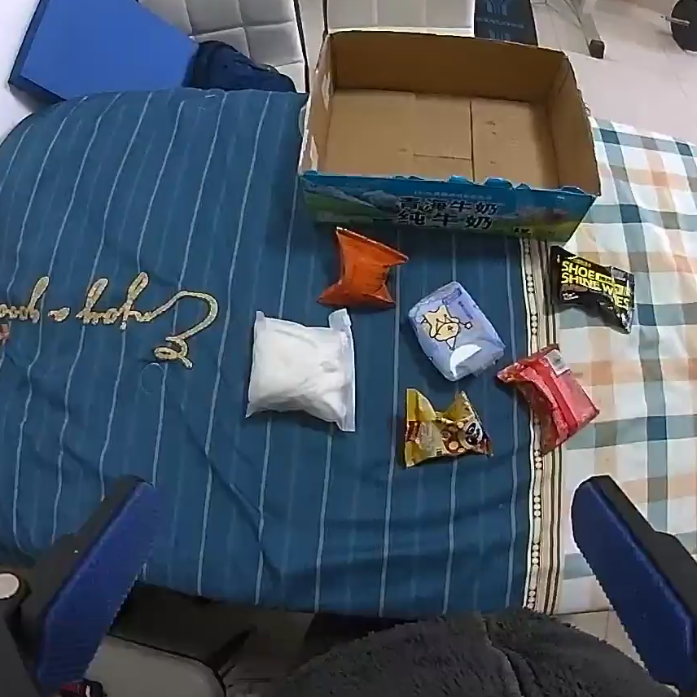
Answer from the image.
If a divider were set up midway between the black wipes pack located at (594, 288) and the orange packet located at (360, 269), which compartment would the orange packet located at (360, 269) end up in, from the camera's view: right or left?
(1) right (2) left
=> (2) left
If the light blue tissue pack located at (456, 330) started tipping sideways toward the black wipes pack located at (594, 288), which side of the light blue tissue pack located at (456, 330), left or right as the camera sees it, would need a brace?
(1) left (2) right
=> (2) right
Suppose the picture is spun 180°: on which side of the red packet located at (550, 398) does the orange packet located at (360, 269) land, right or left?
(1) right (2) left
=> (1) right
